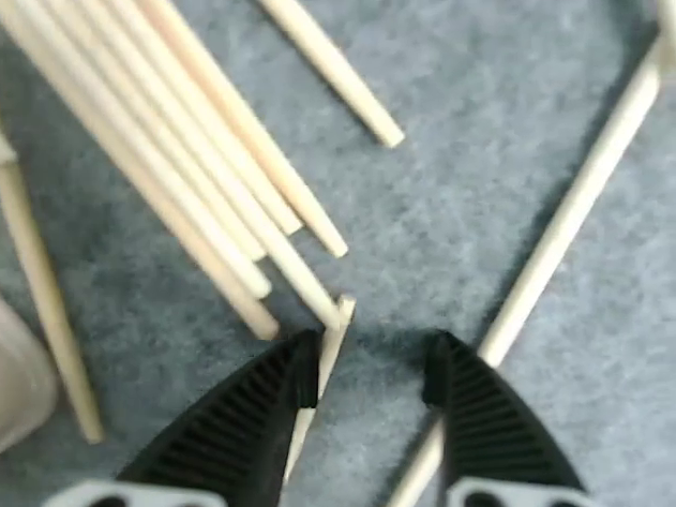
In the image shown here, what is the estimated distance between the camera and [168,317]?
12.3cm

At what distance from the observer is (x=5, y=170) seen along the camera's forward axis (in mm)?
116

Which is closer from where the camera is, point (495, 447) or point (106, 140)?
point (495, 447)

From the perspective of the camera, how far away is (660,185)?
101 mm

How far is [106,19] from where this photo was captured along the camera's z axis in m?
0.101

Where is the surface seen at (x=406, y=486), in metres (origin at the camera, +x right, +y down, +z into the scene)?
(0.018, 0.062, 0.128)

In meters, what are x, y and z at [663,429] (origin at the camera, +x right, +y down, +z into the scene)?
(0.080, 0.043, 0.117)

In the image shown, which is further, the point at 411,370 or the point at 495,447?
the point at 411,370

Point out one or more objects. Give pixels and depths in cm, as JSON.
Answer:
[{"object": "long chopstick", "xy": [565, 226], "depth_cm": 10.2}, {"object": "carpet", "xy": [490, 84], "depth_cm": 9.9}]

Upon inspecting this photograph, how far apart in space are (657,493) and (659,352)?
0.135 ft

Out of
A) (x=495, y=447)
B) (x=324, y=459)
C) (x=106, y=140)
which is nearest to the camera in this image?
(x=495, y=447)

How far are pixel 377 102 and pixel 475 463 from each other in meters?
0.072

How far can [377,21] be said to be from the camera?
0.323ft

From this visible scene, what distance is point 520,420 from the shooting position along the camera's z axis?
3.47 inches

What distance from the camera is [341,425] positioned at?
12.7cm

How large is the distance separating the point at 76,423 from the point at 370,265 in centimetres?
9.4

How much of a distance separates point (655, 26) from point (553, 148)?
0.096 ft

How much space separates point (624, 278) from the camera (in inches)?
4.22
